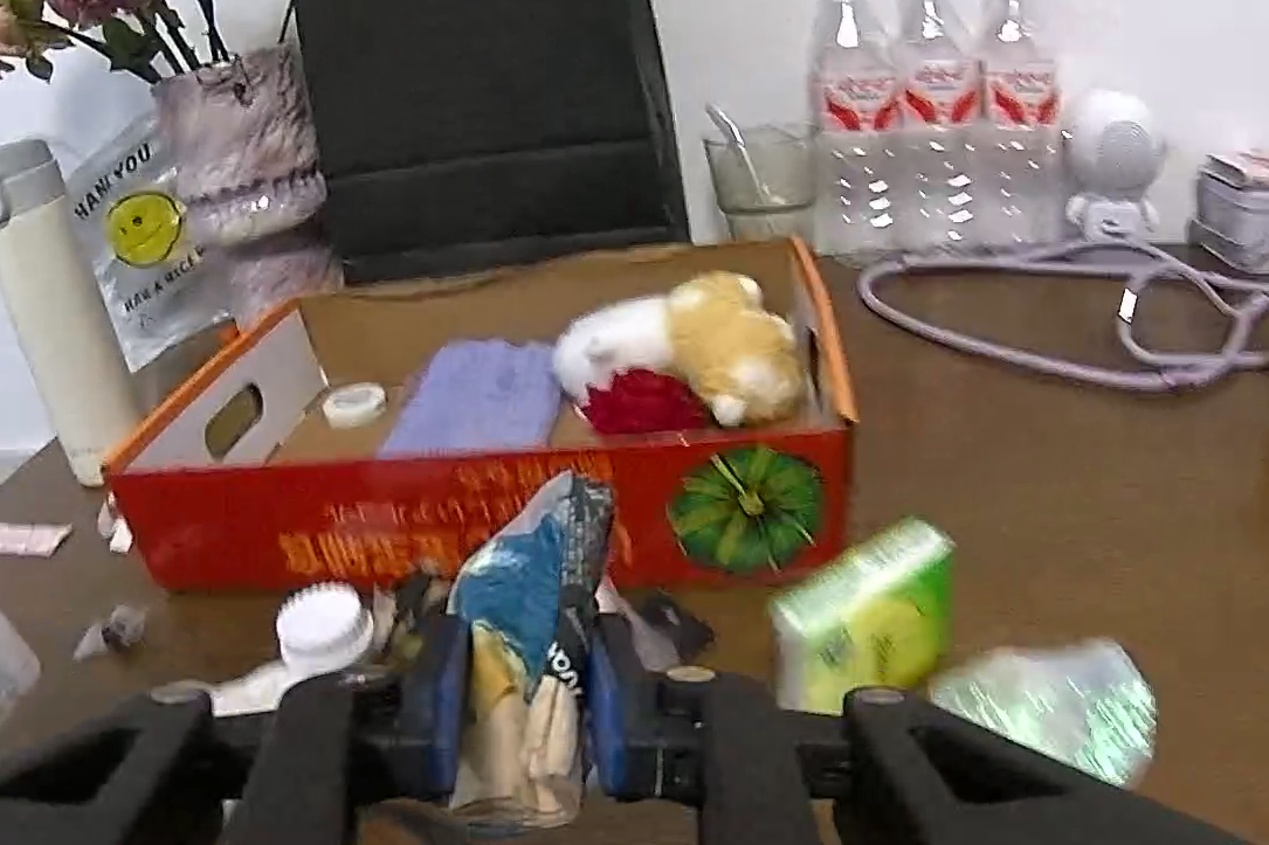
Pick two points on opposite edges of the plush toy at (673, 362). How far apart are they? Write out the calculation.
Physical size ≈ 12.7 cm
Edge pixels: (564, 389), (793, 334)
Apparent size = √((793 - 564)² + (389 - 334)²) = 236 px
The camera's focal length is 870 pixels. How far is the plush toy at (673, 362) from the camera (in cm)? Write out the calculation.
Depth = focal length × physical size / apparent size = 870 × 12.7 / 236 = 46.8 cm
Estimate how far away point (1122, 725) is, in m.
0.17
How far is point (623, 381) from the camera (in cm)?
44.2
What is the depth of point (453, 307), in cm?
54.4
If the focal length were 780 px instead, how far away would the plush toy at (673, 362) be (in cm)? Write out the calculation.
Depth = focal length × physical size / apparent size = 780 × 12.7 / 236 = 42.0 cm
